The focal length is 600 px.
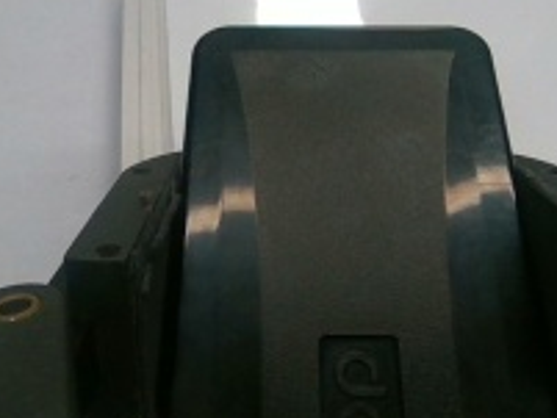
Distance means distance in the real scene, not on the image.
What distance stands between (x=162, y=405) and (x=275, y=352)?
15mm

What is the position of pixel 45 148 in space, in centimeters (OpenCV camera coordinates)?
(-8.1, -2.1, 20.8)

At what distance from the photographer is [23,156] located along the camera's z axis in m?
0.205

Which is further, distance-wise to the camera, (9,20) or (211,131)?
(9,20)

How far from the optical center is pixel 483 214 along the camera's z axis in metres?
0.082

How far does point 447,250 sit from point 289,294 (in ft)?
0.071

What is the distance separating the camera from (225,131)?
8.7cm

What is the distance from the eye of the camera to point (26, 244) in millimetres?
186

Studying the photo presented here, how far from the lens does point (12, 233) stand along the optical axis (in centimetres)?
18.7

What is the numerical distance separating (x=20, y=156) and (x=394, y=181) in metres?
0.161

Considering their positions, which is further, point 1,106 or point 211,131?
point 1,106

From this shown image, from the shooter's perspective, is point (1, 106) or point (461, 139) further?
point (1, 106)

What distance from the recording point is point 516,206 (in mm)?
83

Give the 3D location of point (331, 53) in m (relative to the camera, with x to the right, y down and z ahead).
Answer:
(0.008, -0.024, 0.093)

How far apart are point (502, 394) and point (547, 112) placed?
0.190 m

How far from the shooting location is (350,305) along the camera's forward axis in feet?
0.247

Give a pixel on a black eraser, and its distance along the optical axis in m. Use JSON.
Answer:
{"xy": [342, 275], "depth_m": 0.077}

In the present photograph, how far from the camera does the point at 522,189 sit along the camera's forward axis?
8.6cm
